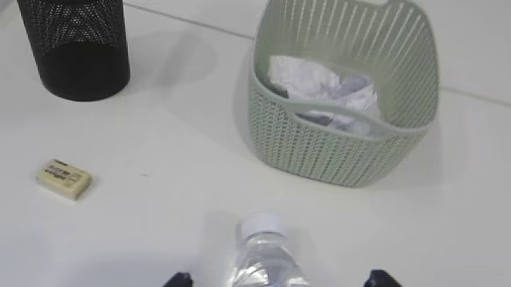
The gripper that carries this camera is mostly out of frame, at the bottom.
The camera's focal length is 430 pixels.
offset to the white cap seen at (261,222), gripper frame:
Left by 0.8 cm; down by 6.9 cm; forward by 16.3 cm.
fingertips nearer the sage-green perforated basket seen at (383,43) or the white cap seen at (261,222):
The white cap.
